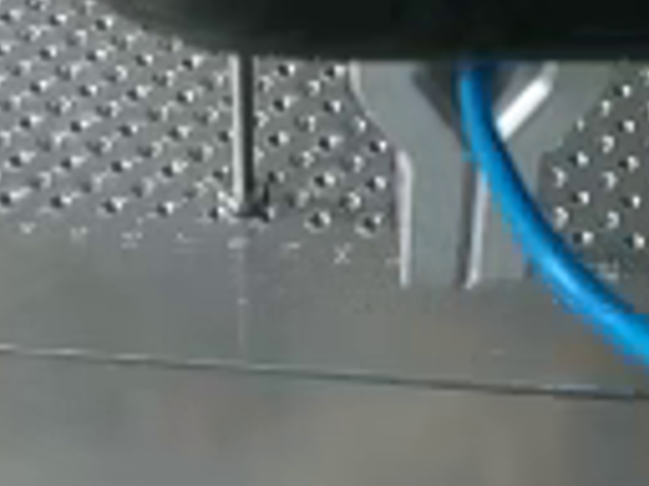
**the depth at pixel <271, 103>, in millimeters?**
625 mm

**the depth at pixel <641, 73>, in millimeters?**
643 mm

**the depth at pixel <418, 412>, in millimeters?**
534 mm

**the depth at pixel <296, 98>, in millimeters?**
629 mm

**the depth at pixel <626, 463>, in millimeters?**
524 mm

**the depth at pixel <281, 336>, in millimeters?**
553 mm

